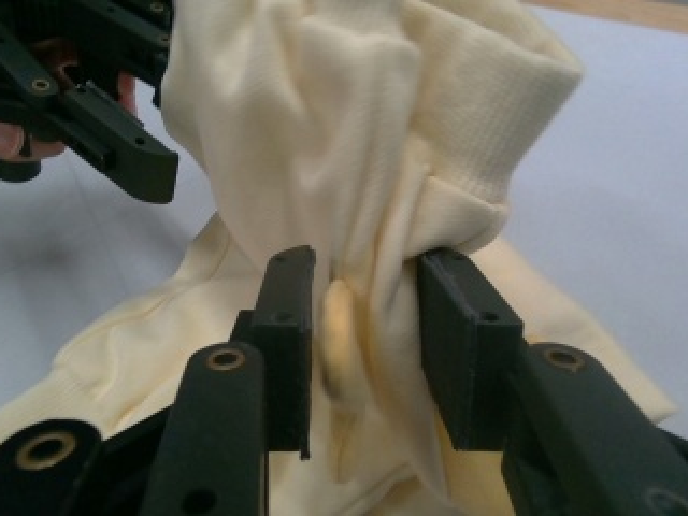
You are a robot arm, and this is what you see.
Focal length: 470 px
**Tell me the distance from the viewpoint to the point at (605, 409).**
6.2cm

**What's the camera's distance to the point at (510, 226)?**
22.6cm

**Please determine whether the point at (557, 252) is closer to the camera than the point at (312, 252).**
no

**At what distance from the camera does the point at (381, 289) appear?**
9.8cm

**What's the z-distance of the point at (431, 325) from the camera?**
9.4cm

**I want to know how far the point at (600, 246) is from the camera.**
21.0cm

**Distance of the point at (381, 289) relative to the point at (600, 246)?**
15.4cm

